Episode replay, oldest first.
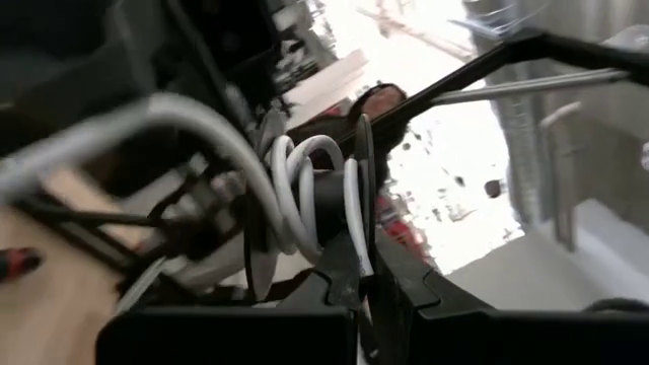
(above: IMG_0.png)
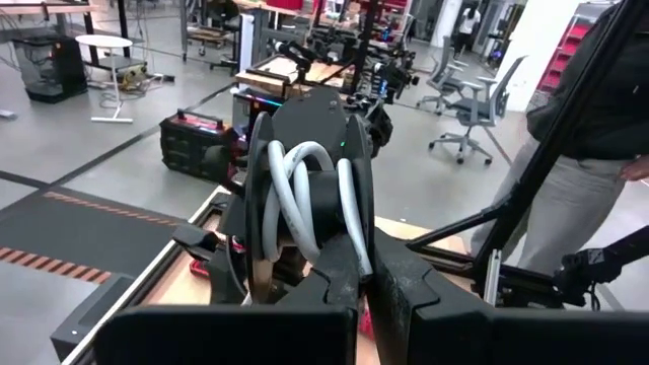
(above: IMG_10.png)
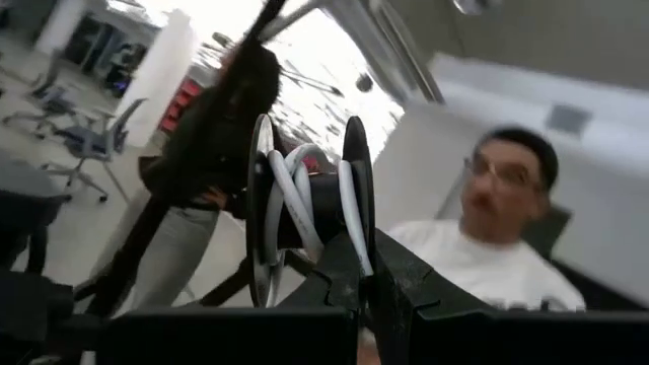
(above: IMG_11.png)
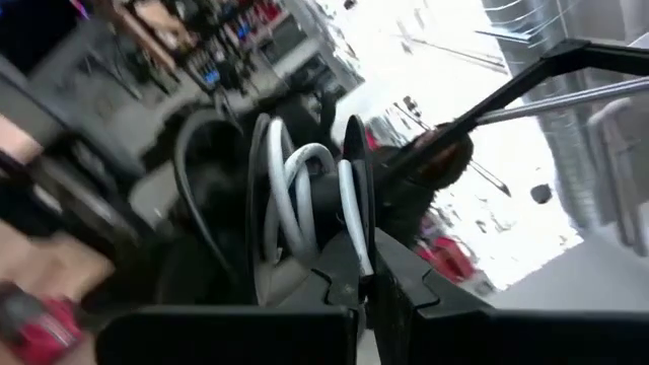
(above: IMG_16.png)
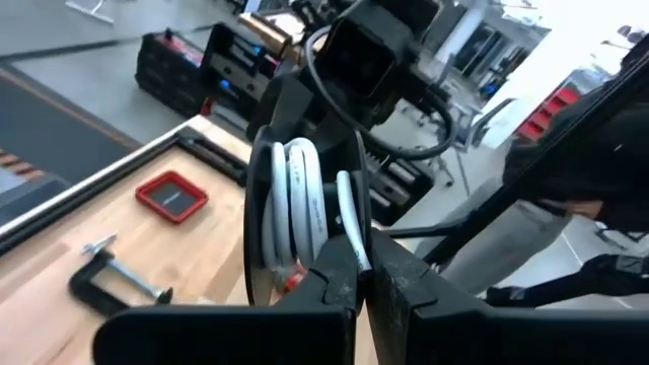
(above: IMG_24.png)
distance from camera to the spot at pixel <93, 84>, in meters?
2.21 m
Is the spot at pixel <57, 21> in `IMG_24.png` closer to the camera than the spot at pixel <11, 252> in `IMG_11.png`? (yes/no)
No
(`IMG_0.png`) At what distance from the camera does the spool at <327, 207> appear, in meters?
0.11 m
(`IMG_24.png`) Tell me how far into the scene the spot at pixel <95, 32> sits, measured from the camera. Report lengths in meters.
2.70 m
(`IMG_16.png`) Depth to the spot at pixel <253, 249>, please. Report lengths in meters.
0.11 m
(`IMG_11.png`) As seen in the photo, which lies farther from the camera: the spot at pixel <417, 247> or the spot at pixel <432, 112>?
The spot at pixel <432, 112>
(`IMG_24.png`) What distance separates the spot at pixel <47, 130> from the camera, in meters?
1.74 m
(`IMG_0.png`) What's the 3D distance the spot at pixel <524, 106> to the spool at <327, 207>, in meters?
3.20 m
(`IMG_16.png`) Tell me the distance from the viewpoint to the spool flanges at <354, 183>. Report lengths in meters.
0.11 m
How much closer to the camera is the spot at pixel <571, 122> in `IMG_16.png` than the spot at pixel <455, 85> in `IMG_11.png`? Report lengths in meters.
0.48 m
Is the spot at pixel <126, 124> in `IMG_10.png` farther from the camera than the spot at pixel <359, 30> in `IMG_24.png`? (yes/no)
Yes
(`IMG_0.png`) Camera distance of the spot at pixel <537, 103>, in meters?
2.71 m
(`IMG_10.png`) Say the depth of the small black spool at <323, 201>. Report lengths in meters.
0.11 m
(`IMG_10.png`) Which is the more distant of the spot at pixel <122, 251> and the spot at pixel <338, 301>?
The spot at pixel <122, 251>
